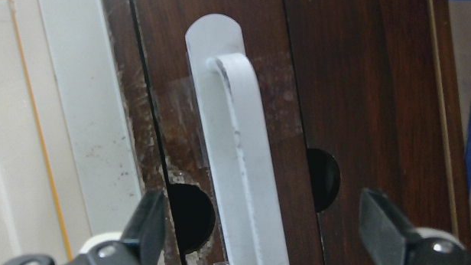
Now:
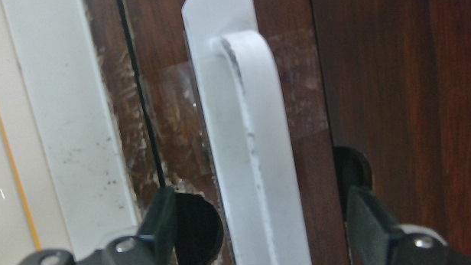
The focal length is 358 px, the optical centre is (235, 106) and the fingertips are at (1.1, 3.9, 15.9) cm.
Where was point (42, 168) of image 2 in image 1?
[69, 161]
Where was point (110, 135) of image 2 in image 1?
[125, 135]
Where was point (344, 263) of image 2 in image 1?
[317, 248]
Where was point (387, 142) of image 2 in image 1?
[352, 146]
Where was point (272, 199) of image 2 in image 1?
[254, 186]
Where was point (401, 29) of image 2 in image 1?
[362, 53]
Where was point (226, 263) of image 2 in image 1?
[217, 244]
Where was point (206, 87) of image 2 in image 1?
[203, 97]
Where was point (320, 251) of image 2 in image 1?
[296, 237]
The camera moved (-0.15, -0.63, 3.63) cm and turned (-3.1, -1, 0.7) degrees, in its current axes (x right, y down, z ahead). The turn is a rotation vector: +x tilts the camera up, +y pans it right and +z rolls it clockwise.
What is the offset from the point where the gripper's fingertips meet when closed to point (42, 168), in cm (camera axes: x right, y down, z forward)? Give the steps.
Same point in image 1: (69, 161)
Lens distortion: small
With the camera's turn undone = (69, 161) rotated by (3.1, 1, -0.7) degrees = (78, 143)
Shift in x = 78 - 42 = 36 px
Pixels from centre = 78 - 235 = -157 px
Depth = (focal length * move right - pixels from centre * move ahead) / shift = (358 * (-0.15) - (-157) * 3.63) / 36 = (-53.7 - (-569.91)) / 36 = 516.21 / 36 = 14.3 cm
Right of the camera = (x - centre x) * depth / focal length = (42 - 235) * 14.3 / 358 = -7.7 cm
Down from the camera = (y - centre y) * depth / focal length = (168 - 106) * 14.3 / 358 = 2.5 cm
Offset = (right, down, depth) - fingertips = (-7.7, 2.5, 14.3) - (1.1, 3.9, 15.9) = (-8.8, -1.4, -1.6) cm
Between the fingers? no
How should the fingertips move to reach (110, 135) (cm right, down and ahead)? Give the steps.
Same point in image 1: (125, 135)
Lens distortion: small
With the camera's turn undone = (125, 135) rotated by (3.1, 1, -0.7) degrees = (132, 117)
Shift in x = 132 - 110 = 22 px
Pixels from centre = 132 - 235 = -103 px
Depth = (focal length * move right - pixels from centre * move ahead) / shift = (358 * (-0.15) - (-103) * 3.63) / 22 = (-53.7 - (-373.89)) / 22 = 320.19 / 22 = 14.6 cm
Right of the camera = (x - centre x) * depth / focal length = (110 - 235) * 14.6 / 358 = -5.1 cm
Down from the camera = (y - centre y) * depth / focal length = (135 - 106) * 14.6 / 358 = 1.2 cm
Offset = (right, down, depth) - fingertips = (-5.1, 1.2, 14.6) - (1.1, 3.9, 15.9) = (-6.2, -2.7, -1.3) cm
Between the fingers? no
